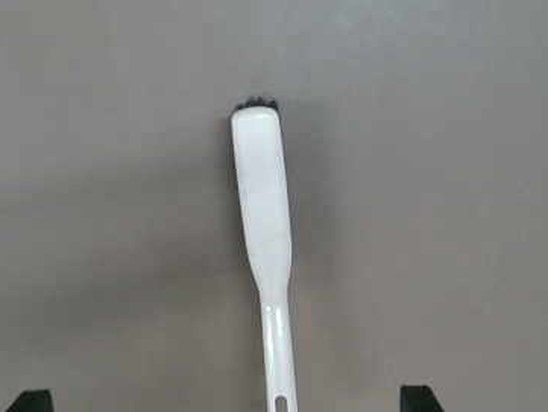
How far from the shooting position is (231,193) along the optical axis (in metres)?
0.520

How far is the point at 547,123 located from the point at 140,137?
35.2cm

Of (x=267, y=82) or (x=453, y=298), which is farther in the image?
(x=453, y=298)

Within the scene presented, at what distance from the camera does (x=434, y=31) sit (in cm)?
48.6

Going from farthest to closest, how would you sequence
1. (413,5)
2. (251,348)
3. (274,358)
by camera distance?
(251,348) > (274,358) > (413,5)

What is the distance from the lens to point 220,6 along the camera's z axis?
48.1 cm

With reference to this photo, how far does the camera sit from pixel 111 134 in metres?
0.507

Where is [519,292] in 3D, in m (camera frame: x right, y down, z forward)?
(0.224, 0.079, 0.541)

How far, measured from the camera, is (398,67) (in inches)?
19.42

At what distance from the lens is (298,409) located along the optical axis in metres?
0.570

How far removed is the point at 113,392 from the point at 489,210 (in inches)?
15.33

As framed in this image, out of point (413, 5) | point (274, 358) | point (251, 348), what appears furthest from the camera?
point (251, 348)

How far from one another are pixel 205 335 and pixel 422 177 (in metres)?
0.245

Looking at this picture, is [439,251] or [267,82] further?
[439,251]

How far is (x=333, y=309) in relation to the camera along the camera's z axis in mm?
545

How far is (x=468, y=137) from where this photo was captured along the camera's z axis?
0.507 meters

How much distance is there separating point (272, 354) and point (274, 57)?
256 millimetres

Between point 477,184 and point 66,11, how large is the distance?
0.383m

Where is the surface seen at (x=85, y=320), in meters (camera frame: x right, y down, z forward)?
(-0.176, 0.106, 0.548)

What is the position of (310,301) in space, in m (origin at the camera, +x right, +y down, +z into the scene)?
(0.033, 0.087, 0.543)

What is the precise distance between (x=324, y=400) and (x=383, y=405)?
0.057 metres

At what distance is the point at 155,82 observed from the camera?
0.497 meters
